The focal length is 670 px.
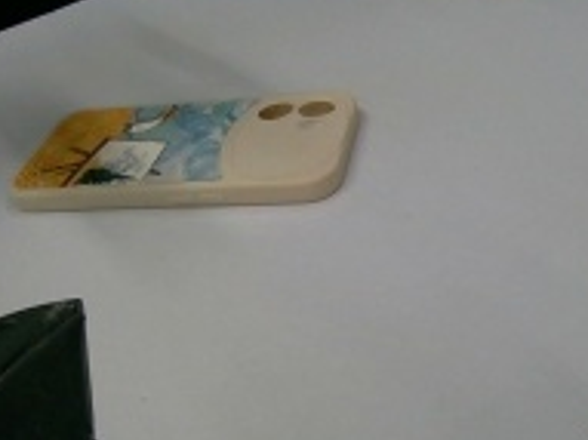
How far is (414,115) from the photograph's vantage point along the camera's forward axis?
0.328 metres

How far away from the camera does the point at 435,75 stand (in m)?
0.352

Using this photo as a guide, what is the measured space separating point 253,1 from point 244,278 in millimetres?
276

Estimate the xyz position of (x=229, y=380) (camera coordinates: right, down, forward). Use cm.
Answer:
(-2.2, 5.5, 22.7)

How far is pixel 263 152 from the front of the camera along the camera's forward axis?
0.318 m

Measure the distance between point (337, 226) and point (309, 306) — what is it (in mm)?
45

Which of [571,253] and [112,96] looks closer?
[571,253]

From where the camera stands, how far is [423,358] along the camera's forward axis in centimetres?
21.6

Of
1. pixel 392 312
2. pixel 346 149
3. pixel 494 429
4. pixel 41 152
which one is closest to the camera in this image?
pixel 494 429

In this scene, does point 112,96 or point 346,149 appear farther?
point 112,96

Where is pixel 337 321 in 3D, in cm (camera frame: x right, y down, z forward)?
(1.6, 3.7, 23.7)

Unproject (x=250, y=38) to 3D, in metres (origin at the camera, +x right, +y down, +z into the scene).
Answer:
(-0.026, -0.113, 0.434)

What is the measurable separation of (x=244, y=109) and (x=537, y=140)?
14.3cm

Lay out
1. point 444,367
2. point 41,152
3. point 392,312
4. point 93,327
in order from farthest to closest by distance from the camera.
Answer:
1. point 41,152
2. point 93,327
3. point 392,312
4. point 444,367

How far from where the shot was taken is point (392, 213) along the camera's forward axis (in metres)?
0.275

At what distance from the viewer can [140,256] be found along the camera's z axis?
11.36 inches

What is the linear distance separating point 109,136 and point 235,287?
0.136 meters

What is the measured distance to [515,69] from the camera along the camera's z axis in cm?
34.1

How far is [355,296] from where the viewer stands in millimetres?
244

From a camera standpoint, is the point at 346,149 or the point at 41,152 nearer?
the point at 346,149

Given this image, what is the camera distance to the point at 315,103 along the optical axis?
337mm

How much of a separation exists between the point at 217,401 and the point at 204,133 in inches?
6.01
